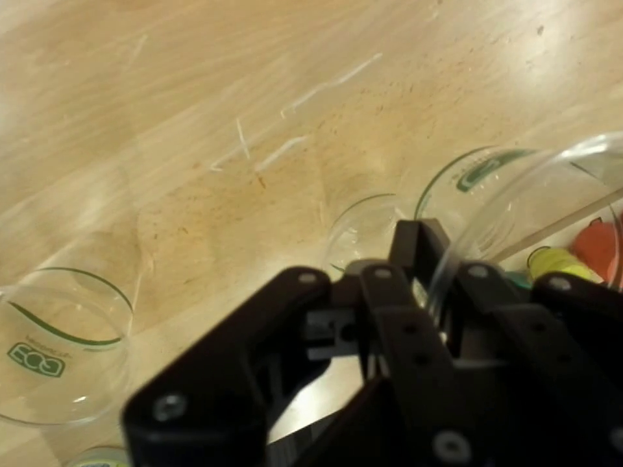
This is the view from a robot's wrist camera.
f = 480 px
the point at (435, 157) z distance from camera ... 34.4 cm.
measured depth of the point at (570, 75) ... 32.6 cm.
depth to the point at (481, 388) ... 8.6 cm.
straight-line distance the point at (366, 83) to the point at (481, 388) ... 26.5 cm.
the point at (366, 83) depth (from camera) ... 31.8 cm.
